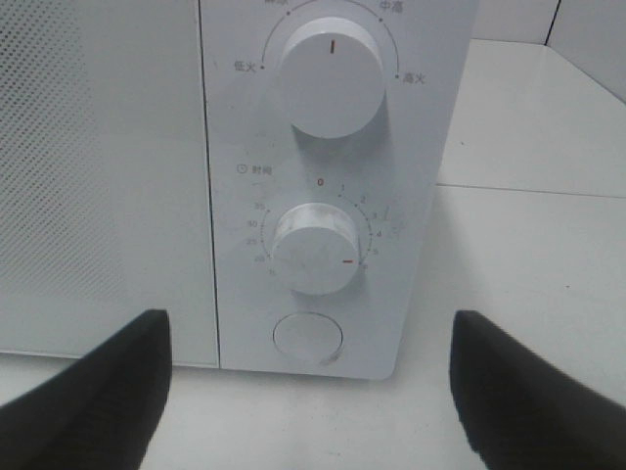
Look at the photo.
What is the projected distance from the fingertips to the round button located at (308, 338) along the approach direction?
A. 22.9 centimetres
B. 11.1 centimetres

B

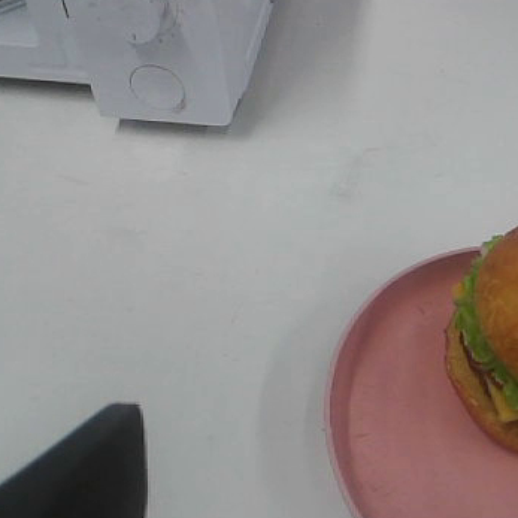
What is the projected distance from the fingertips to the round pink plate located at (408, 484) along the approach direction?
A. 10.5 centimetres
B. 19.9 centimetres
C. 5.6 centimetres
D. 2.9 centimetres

B

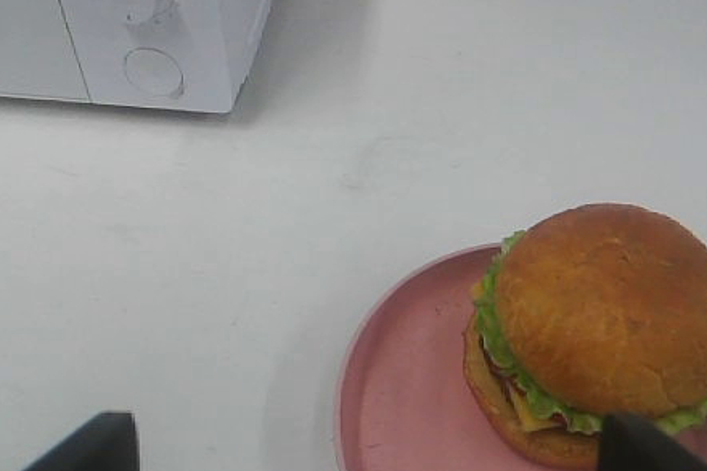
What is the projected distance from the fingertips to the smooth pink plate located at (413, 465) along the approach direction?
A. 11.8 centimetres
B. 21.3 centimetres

B

